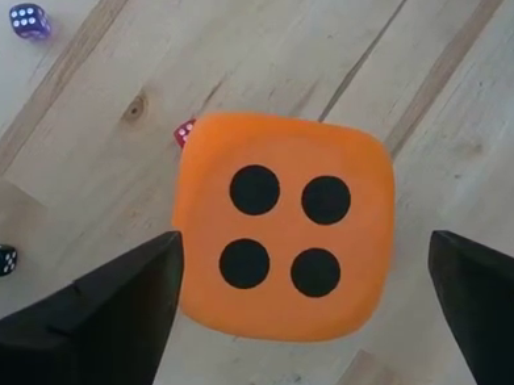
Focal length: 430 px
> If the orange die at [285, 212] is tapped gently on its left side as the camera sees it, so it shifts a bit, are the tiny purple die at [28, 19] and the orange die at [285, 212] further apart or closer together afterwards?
further apart
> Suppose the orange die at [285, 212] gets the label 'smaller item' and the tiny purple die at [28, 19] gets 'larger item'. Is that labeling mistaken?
yes
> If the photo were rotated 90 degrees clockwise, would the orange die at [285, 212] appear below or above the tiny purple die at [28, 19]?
below
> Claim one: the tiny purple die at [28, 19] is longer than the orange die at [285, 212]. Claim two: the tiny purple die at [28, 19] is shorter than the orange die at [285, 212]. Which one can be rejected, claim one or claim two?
claim one
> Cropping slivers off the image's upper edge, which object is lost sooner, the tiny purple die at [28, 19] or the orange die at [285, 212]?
the tiny purple die
